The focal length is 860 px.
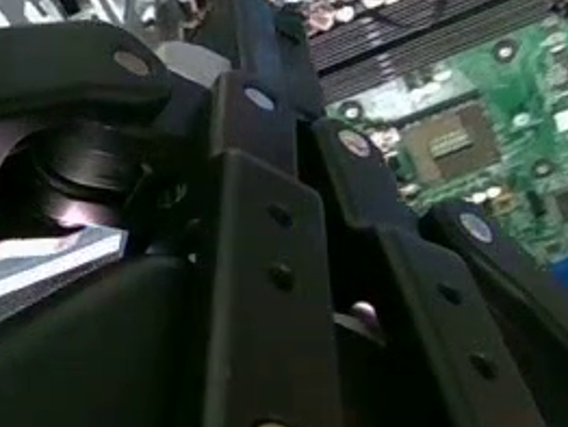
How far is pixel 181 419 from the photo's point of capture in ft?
0.231

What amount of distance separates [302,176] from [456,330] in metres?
0.037

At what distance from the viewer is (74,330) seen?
7.6 cm

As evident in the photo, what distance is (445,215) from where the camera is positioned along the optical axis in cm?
12.3

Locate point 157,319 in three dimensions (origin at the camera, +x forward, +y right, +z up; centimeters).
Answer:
(8.2, -1.2, -1.0)

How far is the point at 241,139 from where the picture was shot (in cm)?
10.8

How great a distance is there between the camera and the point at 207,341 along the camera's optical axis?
0.243ft

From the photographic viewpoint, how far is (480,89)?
1.349ft

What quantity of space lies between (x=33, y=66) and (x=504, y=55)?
1.093 ft

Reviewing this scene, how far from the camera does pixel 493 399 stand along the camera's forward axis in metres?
0.085

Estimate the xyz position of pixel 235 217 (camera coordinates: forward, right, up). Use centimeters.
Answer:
(8.8, -0.5, 0.0)

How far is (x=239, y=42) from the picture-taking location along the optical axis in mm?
135

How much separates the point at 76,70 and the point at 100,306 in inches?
1.41

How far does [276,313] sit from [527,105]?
0.365 metres

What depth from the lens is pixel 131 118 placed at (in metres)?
0.108

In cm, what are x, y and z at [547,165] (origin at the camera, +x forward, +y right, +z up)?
(44.6, 13.0, 2.5)

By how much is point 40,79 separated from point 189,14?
0.265 metres
